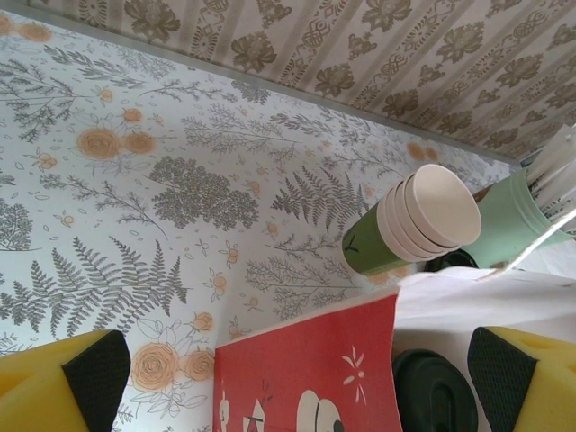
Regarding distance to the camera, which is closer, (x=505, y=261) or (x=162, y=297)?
(x=162, y=297)

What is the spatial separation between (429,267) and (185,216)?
33.5cm

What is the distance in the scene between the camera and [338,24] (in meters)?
0.486

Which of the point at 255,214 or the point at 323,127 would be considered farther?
the point at 323,127

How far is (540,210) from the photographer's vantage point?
0.418 metres

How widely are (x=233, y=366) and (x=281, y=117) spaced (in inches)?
14.21

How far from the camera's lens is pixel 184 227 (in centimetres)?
38.0

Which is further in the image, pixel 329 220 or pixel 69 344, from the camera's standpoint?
pixel 329 220

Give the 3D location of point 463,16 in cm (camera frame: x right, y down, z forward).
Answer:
(24.3, -28.2, 48.8)

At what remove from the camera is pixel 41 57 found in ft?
1.285

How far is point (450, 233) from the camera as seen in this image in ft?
1.077

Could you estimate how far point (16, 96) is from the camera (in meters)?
0.360

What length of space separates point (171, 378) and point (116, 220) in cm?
16.1

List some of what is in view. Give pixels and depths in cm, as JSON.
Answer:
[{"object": "red side panel", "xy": [306, 368], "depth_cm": 17.0}, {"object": "takeout coffee", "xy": [436, 391], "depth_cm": 27.9}]

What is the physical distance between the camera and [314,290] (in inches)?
16.41

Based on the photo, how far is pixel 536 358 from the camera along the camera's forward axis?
0.071 m

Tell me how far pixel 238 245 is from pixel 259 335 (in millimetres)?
179

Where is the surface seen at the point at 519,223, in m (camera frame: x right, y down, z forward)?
(0.288, 0.009, 0.438)
